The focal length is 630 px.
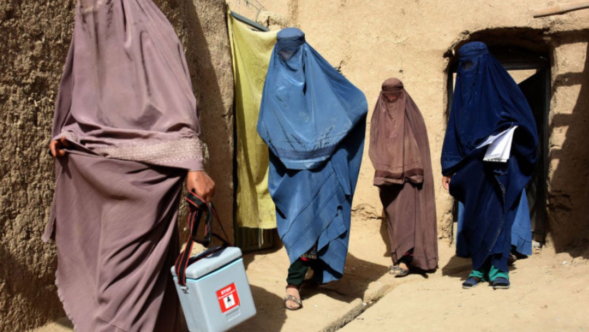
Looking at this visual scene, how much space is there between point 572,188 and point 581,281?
256cm

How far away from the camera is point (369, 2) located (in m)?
7.22

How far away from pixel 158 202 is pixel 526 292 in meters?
2.79

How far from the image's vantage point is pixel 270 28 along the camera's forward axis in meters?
6.20

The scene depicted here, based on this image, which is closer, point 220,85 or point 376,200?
point 220,85

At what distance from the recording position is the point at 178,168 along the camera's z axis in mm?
2459

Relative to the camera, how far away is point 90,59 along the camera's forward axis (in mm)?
2565

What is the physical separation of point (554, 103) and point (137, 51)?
209 inches

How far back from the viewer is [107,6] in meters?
2.54

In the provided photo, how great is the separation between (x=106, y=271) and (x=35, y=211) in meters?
0.87

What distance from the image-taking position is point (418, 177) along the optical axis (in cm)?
545

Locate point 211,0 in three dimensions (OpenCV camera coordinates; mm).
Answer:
(-658, -1306, 5018)

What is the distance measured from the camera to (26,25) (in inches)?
121

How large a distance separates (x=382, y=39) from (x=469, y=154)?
279cm

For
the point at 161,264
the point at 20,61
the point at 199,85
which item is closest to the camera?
the point at 161,264

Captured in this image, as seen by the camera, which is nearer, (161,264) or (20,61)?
(161,264)

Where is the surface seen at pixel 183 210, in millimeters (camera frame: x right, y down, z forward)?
(-771, 304, 4340)

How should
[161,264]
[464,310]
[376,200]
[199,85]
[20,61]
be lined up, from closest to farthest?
[161,264]
[20,61]
[464,310]
[199,85]
[376,200]

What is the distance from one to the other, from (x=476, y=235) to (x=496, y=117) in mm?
882

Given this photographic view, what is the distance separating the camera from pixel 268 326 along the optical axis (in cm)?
362

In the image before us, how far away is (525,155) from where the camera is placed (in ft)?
15.2

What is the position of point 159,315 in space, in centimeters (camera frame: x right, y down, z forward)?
(-56, 62, 260)

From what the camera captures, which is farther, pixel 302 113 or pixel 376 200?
pixel 376 200
